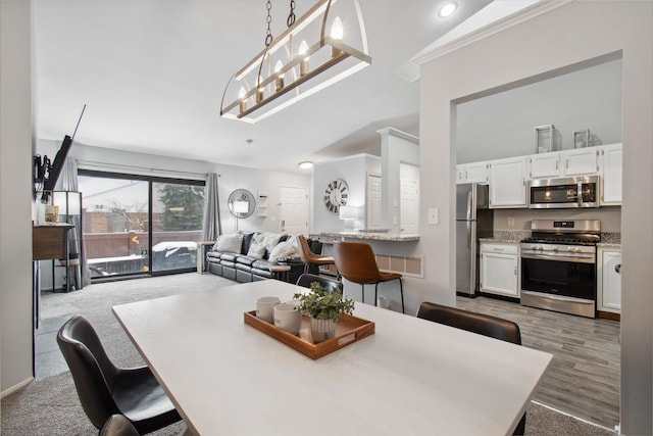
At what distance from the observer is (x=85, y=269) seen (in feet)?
16.5

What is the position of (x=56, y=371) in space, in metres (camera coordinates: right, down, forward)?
(-2.13, 1.21, 2.35)

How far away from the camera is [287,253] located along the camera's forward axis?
4.96m

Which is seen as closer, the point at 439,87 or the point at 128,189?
the point at 439,87

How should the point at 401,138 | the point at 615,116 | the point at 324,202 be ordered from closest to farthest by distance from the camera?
the point at 615,116, the point at 401,138, the point at 324,202

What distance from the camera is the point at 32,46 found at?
235cm

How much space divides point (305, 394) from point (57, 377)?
2.57 metres

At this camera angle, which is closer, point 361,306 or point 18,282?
point 361,306

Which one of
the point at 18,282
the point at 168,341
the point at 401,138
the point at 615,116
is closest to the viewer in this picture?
the point at 168,341

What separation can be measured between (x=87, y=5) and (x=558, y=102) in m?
5.85

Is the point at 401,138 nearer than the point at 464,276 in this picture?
No

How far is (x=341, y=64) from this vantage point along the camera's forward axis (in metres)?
4.07

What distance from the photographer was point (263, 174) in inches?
298

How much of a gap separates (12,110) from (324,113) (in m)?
3.90

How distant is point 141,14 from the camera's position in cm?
277

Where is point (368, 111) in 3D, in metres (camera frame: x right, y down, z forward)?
(0.75, -1.87, 5.25)

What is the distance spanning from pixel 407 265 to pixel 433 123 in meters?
1.28

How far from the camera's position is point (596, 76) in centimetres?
410

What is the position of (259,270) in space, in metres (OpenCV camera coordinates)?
(-1.12, 0.87, 4.97)

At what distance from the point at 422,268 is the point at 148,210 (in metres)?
5.49

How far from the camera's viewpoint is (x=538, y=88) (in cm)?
455

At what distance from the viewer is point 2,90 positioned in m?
1.99

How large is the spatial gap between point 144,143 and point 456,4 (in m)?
5.16
